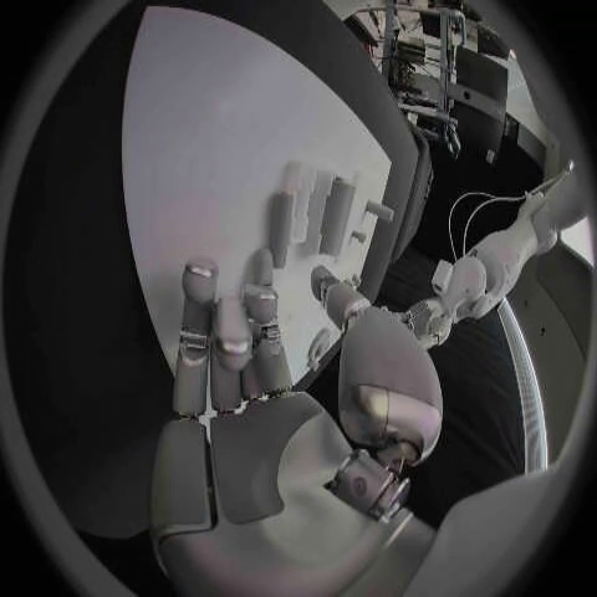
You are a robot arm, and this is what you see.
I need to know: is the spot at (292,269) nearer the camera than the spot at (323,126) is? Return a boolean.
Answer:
False
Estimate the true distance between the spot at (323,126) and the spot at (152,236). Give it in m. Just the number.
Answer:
0.155
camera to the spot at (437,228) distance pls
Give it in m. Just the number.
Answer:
1.777
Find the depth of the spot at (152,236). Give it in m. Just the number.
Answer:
0.073
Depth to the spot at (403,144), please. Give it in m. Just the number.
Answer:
0.287
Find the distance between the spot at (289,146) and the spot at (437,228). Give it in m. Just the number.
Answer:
2.702
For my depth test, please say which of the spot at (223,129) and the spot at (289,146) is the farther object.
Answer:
spot at (289,146)
